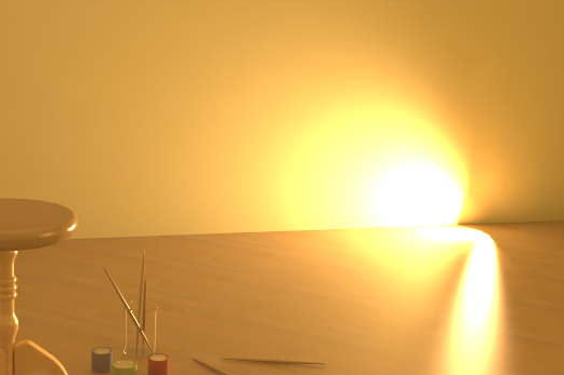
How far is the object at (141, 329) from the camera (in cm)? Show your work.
Endpoints: (127, 304), (125, 354)
Real size ≈ 15.3 cm
Size in the image = sqrt((127 - 125)^2 + (354 - 304)^2) = 50 px
Focal length ≈ 960 px
Distance = focal length * real size / size in the image = 960 * 15.3 / 50 = 293.8 cm
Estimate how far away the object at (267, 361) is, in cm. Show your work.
Endpoints: (223, 357), (324, 363)
Real size ≈ 30.9 cm
Size in the image = sqrt((324 - 223)^2 + (363 - 357)^2) = 101 px
Distance = focal length * real size / size in the image = 960 * 30.9 / 101 = 293.7 cm
